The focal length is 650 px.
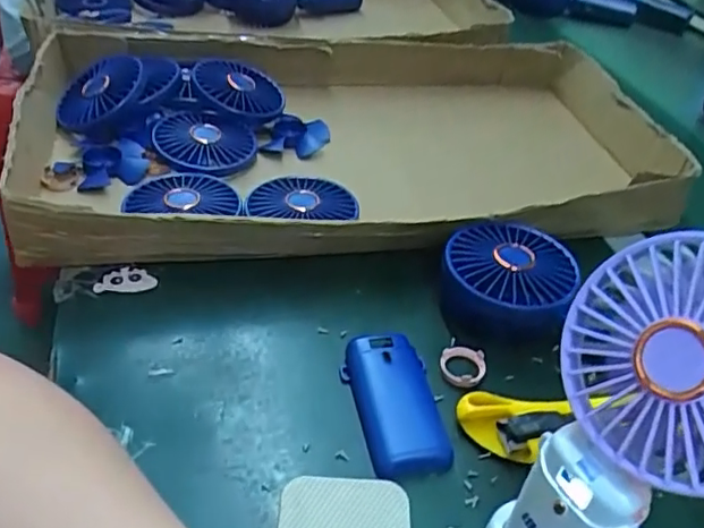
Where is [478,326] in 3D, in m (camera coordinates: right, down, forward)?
(0.080, 0.040, 0.409)

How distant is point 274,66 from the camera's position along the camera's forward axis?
25.14 inches

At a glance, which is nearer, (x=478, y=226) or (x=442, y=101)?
(x=478, y=226)

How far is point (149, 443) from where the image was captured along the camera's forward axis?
346mm

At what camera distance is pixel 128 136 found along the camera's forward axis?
1.795 feet

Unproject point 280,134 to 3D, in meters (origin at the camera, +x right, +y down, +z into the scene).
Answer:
(-0.066, -0.119, 0.594)

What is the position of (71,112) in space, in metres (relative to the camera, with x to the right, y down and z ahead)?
(-0.236, -0.127, 0.544)

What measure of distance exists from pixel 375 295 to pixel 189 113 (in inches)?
9.74

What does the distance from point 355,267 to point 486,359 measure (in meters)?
0.12

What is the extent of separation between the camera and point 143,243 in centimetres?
43.1

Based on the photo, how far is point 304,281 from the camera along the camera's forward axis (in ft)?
1.51

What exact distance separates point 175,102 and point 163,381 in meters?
0.29

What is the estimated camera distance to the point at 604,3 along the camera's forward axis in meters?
0.99

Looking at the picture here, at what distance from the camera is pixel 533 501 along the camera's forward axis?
0.28m

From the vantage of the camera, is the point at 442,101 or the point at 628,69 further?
the point at 628,69

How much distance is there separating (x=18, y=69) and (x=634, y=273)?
1.10m

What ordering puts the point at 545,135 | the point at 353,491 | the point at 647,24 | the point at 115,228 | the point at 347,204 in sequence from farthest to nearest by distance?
the point at 647,24, the point at 545,135, the point at 347,204, the point at 115,228, the point at 353,491

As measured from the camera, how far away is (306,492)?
13.07 inches

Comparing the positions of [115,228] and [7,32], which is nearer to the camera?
[115,228]

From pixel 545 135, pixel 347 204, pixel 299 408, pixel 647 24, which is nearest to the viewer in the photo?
pixel 299 408

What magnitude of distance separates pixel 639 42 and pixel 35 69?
892 millimetres

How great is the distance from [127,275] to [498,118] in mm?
400

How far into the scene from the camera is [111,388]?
370 mm
